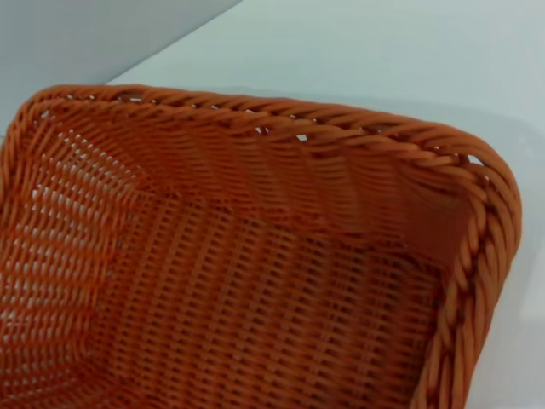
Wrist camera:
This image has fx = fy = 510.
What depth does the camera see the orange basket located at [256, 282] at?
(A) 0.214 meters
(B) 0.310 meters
(B) 0.310 meters

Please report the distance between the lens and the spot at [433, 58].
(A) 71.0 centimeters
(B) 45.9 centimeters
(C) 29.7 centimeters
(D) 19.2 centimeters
(C) 29.7 centimeters

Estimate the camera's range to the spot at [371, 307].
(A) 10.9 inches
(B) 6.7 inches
(A) 10.9 inches

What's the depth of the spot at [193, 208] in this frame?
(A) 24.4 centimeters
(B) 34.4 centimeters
(B) 34.4 centimeters

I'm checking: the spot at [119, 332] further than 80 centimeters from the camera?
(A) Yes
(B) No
(B) No

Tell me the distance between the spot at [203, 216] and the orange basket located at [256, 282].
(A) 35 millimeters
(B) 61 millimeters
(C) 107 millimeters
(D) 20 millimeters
(B) 61 millimeters

